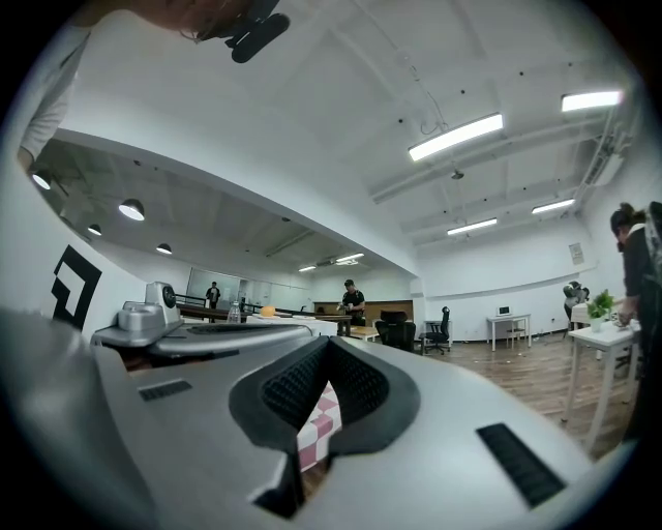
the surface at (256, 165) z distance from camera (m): 1.43
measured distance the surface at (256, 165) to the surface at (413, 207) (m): 3.45
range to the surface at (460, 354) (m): 2.65
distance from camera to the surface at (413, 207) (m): 3.43
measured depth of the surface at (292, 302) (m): 5.91
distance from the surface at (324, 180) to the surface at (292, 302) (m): 4.85
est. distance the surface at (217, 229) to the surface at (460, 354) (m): 7.36
